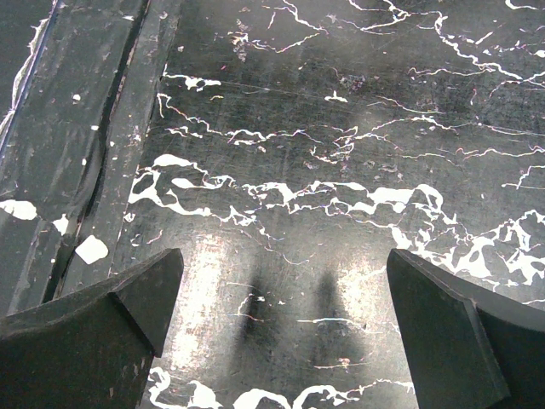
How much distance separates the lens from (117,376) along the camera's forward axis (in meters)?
0.097

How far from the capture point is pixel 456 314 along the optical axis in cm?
8.5

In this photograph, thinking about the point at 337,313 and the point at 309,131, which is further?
the point at 309,131

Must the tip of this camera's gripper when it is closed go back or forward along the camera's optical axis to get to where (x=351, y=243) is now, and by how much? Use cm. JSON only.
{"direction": "forward", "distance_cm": 9.8}

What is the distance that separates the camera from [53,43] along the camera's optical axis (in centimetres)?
29.4

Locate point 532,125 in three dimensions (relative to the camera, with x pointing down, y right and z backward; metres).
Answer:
(-0.058, 0.191, -0.260)

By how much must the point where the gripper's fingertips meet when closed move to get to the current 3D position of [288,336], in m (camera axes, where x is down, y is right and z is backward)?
(0.064, 0.006, -0.086)

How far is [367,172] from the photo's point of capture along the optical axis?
0.258 metres

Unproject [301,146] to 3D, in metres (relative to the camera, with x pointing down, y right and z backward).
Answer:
(-0.041, 0.021, -0.265)

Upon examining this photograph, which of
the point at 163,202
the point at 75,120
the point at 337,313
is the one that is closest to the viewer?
the point at 337,313

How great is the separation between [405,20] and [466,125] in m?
0.097

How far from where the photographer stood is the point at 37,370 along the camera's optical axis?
6.6cm

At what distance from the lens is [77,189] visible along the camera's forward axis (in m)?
0.270

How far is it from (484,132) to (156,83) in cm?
24.8

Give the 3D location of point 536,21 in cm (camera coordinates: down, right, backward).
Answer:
(-14.4, 20.8, -28.0)

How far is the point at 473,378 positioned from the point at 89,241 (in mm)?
255

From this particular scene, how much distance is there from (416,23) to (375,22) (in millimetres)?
32

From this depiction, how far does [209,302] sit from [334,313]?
0.081m

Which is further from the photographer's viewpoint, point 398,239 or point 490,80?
point 490,80

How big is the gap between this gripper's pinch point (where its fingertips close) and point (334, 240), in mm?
106

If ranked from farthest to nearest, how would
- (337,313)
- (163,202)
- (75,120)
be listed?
1. (75,120)
2. (163,202)
3. (337,313)

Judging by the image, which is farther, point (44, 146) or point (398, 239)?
point (44, 146)

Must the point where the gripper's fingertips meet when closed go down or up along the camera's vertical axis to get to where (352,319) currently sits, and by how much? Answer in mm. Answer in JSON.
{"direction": "down", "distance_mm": 54}

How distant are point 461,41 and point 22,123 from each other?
1.107 ft

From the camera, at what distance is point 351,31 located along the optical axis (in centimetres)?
28.5

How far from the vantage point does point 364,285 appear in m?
0.240

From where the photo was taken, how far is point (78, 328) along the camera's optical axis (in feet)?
0.260
